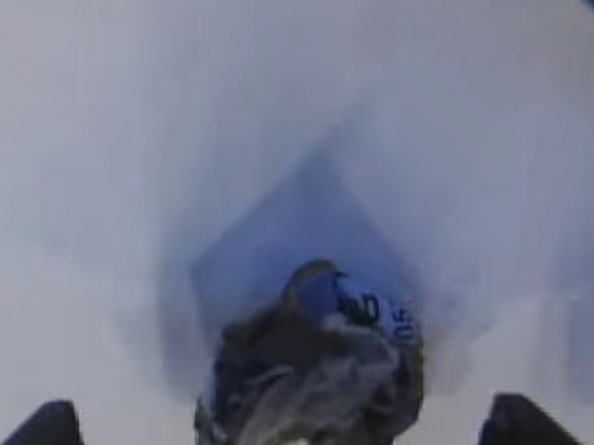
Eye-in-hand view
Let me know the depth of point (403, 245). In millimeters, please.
Somewhere near 123 millimeters.
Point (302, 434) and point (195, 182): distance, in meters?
~0.037 meters
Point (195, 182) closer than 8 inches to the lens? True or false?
true
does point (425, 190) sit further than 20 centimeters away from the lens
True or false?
false
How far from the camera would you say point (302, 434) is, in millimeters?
123 millimeters.
